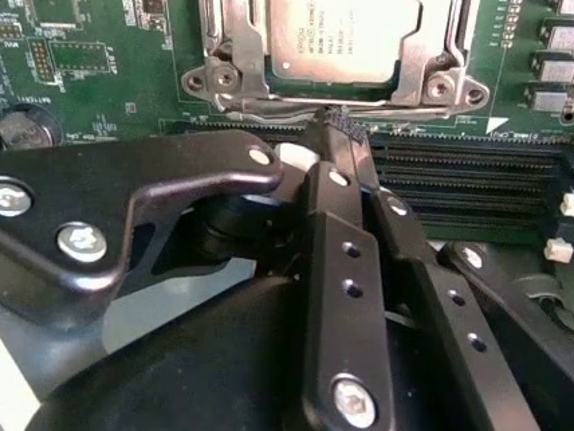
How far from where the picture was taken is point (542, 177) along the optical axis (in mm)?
185

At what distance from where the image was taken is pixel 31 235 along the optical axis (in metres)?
0.07

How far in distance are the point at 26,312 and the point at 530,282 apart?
17.5 centimetres

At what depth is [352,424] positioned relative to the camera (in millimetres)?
62

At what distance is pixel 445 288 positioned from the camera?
0.314ft

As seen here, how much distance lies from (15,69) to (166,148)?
12.0 cm

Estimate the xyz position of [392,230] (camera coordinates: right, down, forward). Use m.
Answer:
(0.023, 0.003, 0.116)

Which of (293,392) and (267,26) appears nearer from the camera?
(293,392)

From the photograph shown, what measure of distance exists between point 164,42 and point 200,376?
0.439ft

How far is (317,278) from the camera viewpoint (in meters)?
0.08

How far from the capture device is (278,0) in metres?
0.15

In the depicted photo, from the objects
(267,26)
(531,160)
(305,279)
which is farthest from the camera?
(531,160)

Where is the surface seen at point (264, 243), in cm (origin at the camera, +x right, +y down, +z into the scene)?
(-0.5, 0.6, 11.4)

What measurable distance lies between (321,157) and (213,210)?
4.1cm

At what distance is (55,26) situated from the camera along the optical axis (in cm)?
17.4

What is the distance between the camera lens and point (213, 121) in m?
0.19

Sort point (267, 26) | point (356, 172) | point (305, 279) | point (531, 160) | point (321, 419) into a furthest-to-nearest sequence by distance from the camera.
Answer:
point (531, 160) → point (267, 26) → point (356, 172) → point (305, 279) → point (321, 419)

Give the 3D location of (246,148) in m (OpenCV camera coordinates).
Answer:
(-0.009, -0.015, 0.114)

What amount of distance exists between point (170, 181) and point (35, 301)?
0.03 meters

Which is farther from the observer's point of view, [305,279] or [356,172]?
[356,172]

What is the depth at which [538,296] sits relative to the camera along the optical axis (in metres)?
0.19

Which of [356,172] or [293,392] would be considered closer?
[293,392]
